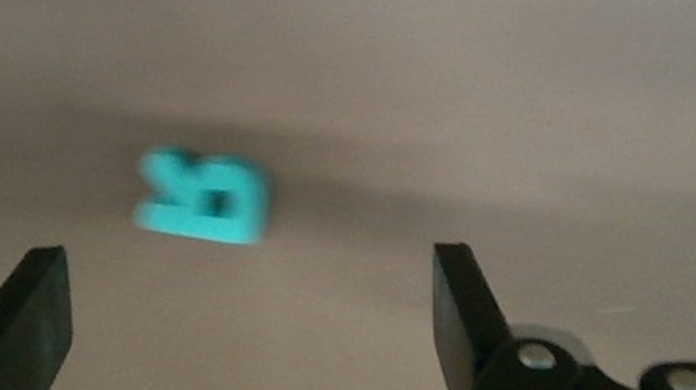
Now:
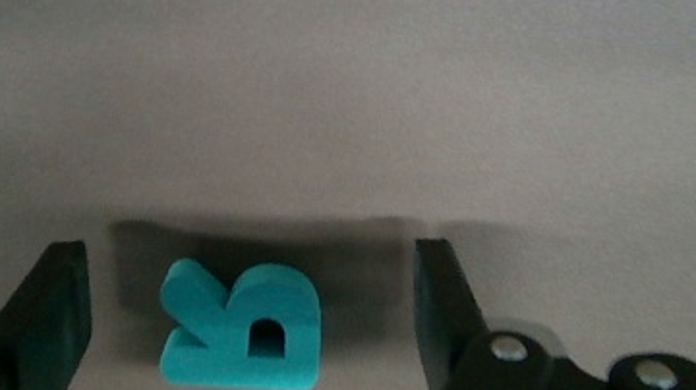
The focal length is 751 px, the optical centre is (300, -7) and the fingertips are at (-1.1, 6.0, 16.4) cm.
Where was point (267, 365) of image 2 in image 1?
[224, 224]
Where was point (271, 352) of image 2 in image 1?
[226, 207]
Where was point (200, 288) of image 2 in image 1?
[172, 167]
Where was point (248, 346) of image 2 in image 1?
[209, 208]
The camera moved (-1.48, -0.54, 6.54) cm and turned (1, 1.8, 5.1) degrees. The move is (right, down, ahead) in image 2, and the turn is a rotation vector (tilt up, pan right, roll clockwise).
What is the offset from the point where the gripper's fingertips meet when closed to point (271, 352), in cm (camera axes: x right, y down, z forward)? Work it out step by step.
In image 1: (226, 207)
Lens distortion: small
Without the rotation = (226, 207) rotated by (-1, -1.8, -5.1) degrees = (222, 229)
Disparity in y = 229 - 352 = -123 px
Pixels from centre = 229 - (-7) = 236 px
Depth = (focal length · move down - pixels from centre · move ahead) / disparity = (751 · (-0.54) - 236 · 6.54) / (-123) = (-405.54 - 1543.44) / (-123) = -1948.98 / (-123) = 15.8 cm
Right of the camera = (x - centre x) · depth / focal length = (271 - 300) · 15.8 / 751 = -0.6 cm
Down from the camera = (y - centre y) · depth / focal length = (352 - (-7)) · 15.8 / 751 = 7.6 cm
Offset = (right, down, depth) - fingertips = (-0.6, 7.6, 15.8) - (-1.1, 6.0, 16.4) = (0.5, 1.6, -0.6) cm
Between the fingers? maybe
